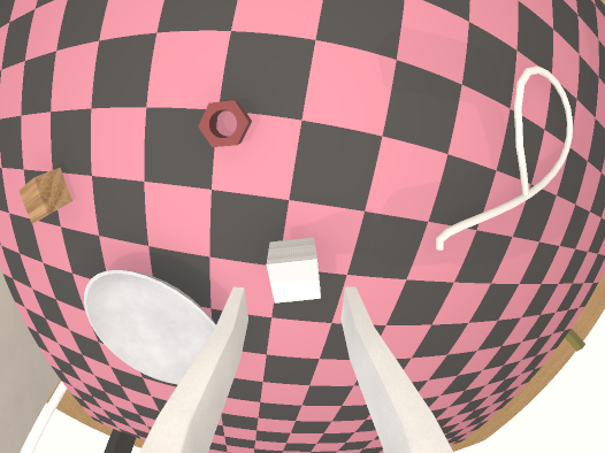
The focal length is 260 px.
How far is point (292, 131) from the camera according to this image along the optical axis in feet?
0.496

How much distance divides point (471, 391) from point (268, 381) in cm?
32.8

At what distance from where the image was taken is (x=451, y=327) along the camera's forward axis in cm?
22.9

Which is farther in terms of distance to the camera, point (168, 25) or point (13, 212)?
point (13, 212)

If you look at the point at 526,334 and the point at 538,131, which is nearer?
the point at 538,131

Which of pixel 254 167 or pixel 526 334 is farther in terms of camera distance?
pixel 526 334

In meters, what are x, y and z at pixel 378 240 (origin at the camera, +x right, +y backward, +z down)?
(0.055, -0.183, 0.010)

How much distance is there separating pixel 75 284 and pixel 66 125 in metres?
0.157

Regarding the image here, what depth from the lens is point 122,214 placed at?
16.7 cm

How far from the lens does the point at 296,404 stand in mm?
273

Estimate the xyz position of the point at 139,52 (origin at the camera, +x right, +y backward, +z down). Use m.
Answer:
(-0.106, -0.122, -0.113)

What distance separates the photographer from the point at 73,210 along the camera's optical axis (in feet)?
0.536

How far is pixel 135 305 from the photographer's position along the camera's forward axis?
198 mm

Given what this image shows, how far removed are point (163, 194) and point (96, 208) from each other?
0.225ft

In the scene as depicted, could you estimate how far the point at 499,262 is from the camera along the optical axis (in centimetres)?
20.0

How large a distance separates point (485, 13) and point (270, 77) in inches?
6.66

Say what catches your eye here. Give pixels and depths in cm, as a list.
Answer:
- block (293,270): 15.5 cm
- nut (211,123): 13.7 cm
- cube (45,194): 13.0 cm
- bowl (147,322): 20.7 cm

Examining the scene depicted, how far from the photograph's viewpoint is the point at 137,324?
208 millimetres
